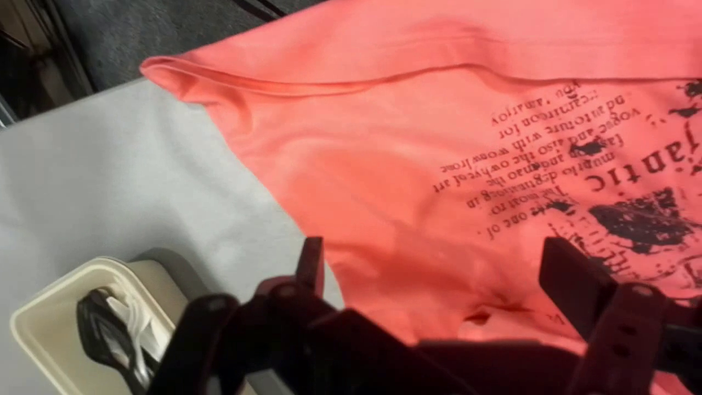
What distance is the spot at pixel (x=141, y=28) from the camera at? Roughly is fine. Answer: 109 cm
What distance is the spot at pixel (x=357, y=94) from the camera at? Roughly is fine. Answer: 24 cm
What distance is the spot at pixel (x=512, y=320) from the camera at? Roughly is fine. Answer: 26 cm
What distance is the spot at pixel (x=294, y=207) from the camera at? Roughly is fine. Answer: 28 cm
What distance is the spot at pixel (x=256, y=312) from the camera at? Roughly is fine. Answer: 11 cm
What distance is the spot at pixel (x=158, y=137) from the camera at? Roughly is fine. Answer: 29 cm
